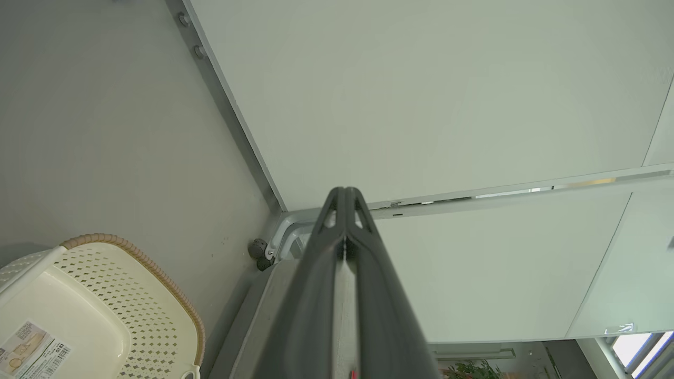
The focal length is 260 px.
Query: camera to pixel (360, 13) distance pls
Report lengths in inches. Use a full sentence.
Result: The distance from the camera to pixel (360, 13) is 23.5 inches.
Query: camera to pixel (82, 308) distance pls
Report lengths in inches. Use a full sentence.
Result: The distance from the camera to pixel (82, 308) is 15.1 inches.
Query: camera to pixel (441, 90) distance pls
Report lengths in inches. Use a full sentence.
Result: The distance from the camera to pixel (441, 90) is 26.4 inches.
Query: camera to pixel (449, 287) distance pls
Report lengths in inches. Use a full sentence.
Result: The distance from the camera to pixel (449, 287) is 44.1 inches.
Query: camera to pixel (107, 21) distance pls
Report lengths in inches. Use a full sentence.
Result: The distance from the camera to pixel (107, 21) is 19.3 inches.
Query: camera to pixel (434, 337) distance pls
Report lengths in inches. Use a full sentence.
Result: The distance from the camera to pixel (434, 337) is 53.1 inches.
